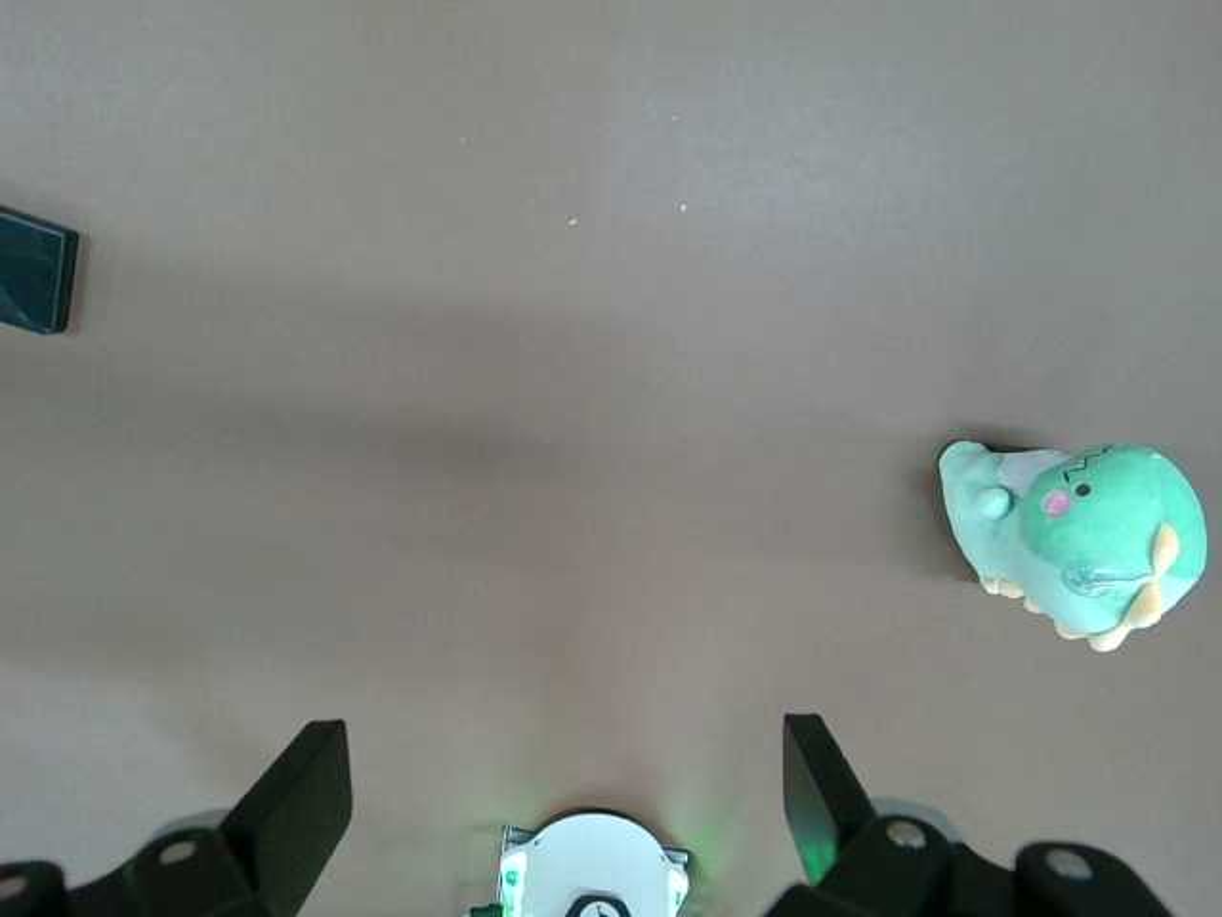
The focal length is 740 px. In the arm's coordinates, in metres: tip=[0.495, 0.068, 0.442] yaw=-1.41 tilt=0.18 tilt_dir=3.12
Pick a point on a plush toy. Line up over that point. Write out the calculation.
Plush toy: at (1093, 535)
Where the gripper would land: (614, 372)
Error right in the image: about 0.298 m
Error up in the image: about -0.075 m
Image right, in the arm's axes = (cos(yaw), sin(yaw)) = (cos(-1.41), sin(-1.41)) = (0.160, -0.987)
Image up, in the arm's axes = (-sin(yaw), cos(yaw)) = (0.987, 0.160)
Move = error right * image right + error up * image up = 0.298 * (0.160, -0.987) + (-0.075) * (0.987, 0.160) = (-0.026, -0.306) m
Goal = tip + move = (0.495, 0.068) + (-0.026, -0.306) = (0.469, -0.238) m
Distance to move = sqrt((-0.026)^2 + (-0.306)^2) = 0.307 m
Already lined up (within 0.02 m)? 0.307 >= 0.02, so no
